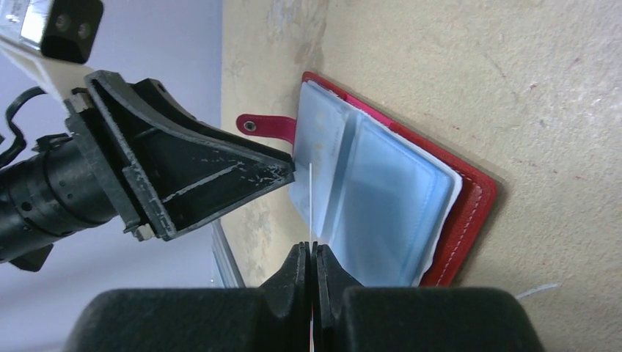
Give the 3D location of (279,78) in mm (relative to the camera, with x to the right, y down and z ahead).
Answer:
(-33, -89, 278)

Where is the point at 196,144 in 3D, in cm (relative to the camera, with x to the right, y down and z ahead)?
(-7.2, -2.2, 19.1)

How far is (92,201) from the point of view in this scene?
19.2 cm

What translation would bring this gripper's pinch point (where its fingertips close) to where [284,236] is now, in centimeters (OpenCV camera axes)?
(-2.8, 2.7, 15.4)

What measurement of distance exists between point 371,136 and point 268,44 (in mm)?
186

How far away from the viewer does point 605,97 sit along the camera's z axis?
8.4 centimetres

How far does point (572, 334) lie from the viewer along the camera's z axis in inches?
3.77

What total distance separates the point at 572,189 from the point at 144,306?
0.111 meters

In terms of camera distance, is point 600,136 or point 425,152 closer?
point 600,136

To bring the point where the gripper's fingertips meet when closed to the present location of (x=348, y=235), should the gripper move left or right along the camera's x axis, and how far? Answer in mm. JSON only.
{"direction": "right", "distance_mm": 20}

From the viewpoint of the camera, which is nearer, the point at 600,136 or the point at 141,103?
the point at 600,136

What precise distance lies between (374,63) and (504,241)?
0.105 meters

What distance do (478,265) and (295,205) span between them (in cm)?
14.5

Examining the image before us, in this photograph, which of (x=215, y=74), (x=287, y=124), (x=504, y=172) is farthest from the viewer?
(x=215, y=74)

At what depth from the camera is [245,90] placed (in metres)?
0.371

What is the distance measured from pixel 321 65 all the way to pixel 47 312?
2.258ft

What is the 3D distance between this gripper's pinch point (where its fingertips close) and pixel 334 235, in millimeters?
55

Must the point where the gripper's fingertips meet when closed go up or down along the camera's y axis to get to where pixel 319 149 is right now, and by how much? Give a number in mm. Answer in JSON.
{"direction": "up", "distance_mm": 45}

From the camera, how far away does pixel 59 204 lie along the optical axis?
0.188 meters

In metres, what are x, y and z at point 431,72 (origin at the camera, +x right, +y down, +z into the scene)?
(0.048, -0.046, 0.134)

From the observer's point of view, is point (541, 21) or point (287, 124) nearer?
point (541, 21)

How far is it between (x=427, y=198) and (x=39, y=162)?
0.729ft

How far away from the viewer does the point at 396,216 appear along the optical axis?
0.479 ft

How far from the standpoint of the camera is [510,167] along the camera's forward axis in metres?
0.108

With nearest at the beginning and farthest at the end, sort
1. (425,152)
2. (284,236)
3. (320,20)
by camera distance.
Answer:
(425,152) → (320,20) → (284,236)

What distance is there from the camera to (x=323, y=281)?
93mm

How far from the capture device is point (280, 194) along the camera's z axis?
303 mm
